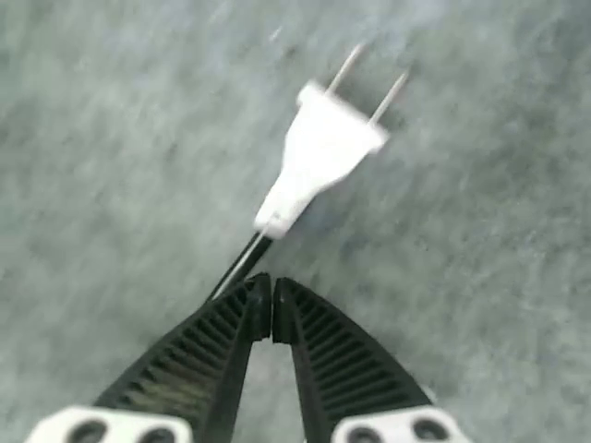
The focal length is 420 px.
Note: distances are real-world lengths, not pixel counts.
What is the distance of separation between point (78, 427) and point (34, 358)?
84 mm

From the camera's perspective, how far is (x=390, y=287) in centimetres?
12.1

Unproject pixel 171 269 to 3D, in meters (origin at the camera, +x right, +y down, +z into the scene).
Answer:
(-0.040, 0.014, 0.126)

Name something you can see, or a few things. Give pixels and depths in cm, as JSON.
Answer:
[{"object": "grey carpet", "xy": [480, 278], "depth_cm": 11.9}, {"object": "white two-prong plug", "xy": [325, 149], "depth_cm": 10.2}]

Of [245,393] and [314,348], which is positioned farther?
[245,393]

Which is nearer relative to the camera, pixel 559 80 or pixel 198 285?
pixel 559 80

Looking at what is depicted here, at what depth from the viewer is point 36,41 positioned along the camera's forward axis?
0.115 m

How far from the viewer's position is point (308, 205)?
0.118m

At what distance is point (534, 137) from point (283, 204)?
0.068 m

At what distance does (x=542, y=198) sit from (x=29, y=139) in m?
0.145

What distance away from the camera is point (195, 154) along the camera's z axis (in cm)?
11.8

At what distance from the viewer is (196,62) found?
0.368 feet

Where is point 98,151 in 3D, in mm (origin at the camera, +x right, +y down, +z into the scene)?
(-59, -20, 120)

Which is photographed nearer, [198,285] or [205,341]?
[205,341]

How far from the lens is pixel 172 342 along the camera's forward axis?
9.6 cm

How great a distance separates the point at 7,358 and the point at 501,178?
0.165m

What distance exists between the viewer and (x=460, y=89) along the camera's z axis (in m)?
0.108

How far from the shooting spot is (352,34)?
107 millimetres
